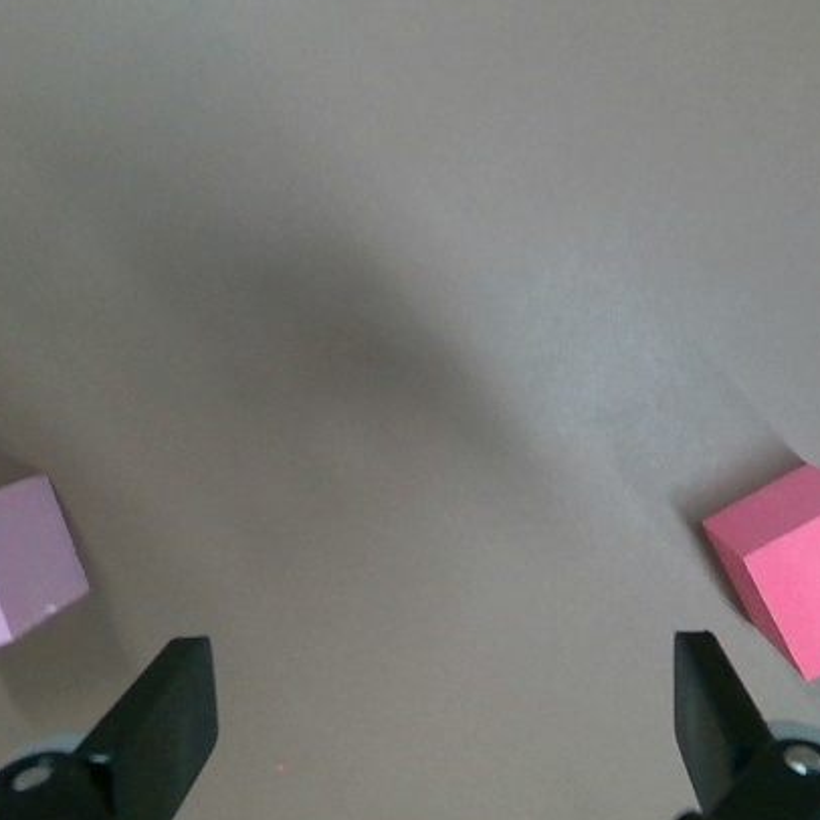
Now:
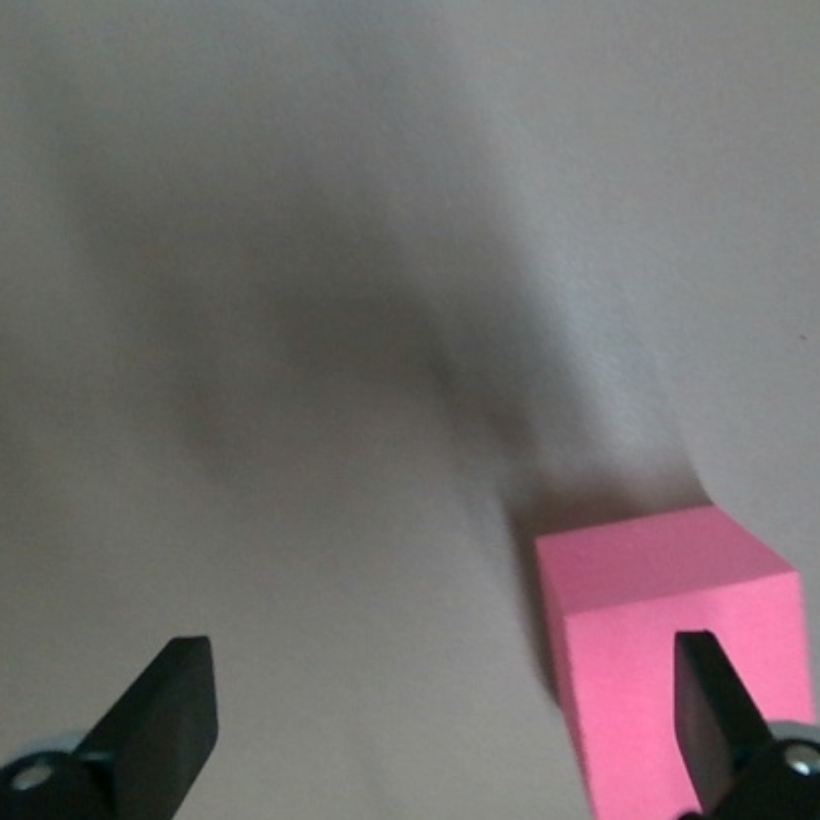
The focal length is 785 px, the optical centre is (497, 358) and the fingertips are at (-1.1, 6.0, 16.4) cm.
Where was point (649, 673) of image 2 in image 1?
[802, 576]
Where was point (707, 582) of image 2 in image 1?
[818, 512]
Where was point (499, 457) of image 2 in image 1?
[661, 478]
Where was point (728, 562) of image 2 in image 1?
out of view
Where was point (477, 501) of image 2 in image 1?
[656, 511]
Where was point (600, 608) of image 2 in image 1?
[761, 547]
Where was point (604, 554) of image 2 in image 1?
[749, 516]
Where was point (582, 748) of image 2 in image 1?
[779, 632]
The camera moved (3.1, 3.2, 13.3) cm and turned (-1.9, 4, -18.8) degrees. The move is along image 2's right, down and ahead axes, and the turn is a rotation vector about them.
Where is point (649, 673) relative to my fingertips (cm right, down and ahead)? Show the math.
Same point in image 1: (802, 576)
Lens distortion: small
Without the rotation = (802, 576) rotated by (1.9, -4, 18.8) degrees = (660, 619)
Parallax in y = 619 - 673 = -54 px
Pixels from centre = 619 - 358 = 261 px
Depth = (focal length · move down - pixels from centre · move ahead) / parallax = (785 · 3.2 - 261 · 13.3) / (-54) = (2512 - 3471.3) / (-54) = -959.3 / (-54) = 17.8 cm
Right of the camera = (x - centre x) · depth / focal length = (649 - 497) · 17.8 / 785 = 3.4 cm
Down from the camera = (y - centre y) · depth / focal length = (673 - 358) · 17.8 / 785 = 7.1 cm
Offset = (right, down, depth) - fingertips = (3.4, 7.1, 17.8) - (-1.1, 6.0, 16.4) = (4.5, 1.1, 1.4) cm
Between the fingers? maybe
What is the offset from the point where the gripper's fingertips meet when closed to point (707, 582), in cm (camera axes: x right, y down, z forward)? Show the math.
Same point in image 1: (818, 512)
Lens distortion: small, but the parallax is too slight for a reliable depth
Depth by eye ≈ 18.9 cm
Right of the camera = (x - centre x) · depth / focal length = (707 - 497) · 18.9 / 785 = 5.1 cm
Down from the camera = (y - centre y) · depth / focal length = (582 - 358) · 18.9 / 785 = 5.4 cm
Offset = (right, down, depth) - fingertips = (5.1, 5.4, 18.9) - (-1.1, 6.0, 16.4) = (6.2, -0.6, 2.5) cm
Between the fingers? no
